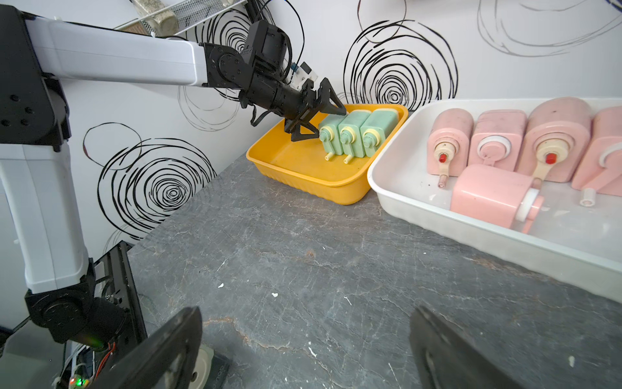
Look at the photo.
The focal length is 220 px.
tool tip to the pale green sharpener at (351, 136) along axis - 39 centimeters
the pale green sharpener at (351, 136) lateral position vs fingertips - right: 9 centimeters
